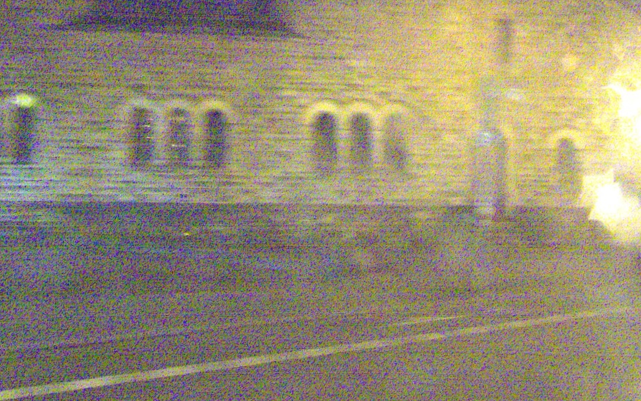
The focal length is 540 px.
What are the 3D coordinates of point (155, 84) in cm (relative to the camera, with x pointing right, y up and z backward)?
(-470, 320, -1578)

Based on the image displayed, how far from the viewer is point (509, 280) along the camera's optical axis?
9588 millimetres

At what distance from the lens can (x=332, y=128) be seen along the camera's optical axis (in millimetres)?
16310

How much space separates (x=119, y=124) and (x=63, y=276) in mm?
7700

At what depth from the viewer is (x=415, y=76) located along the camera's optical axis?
1598 cm

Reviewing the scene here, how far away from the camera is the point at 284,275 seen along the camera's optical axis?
397 inches

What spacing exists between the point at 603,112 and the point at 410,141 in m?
6.78

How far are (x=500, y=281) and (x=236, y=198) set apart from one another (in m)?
8.52

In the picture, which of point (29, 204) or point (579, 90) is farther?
point (579, 90)

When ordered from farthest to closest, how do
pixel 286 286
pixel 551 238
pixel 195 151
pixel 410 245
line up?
pixel 195 151
pixel 551 238
pixel 410 245
pixel 286 286

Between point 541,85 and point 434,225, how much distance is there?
6535mm

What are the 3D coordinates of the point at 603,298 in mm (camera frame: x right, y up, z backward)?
(4403, -1469, -8246)

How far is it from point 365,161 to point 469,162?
373cm

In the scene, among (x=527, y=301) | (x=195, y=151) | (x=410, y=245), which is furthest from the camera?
(x=195, y=151)

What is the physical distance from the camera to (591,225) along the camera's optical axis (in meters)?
17.2

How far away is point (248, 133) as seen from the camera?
15947 mm

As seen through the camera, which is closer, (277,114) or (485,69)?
(485,69)

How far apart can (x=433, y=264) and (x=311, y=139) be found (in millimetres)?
6110

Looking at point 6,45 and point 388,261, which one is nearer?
point 388,261

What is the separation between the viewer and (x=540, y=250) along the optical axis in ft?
48.8

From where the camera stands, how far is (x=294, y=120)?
1587cm

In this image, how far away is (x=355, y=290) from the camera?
8705 mm

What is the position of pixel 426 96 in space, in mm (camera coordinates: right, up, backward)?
(3157, 2993, -15994)
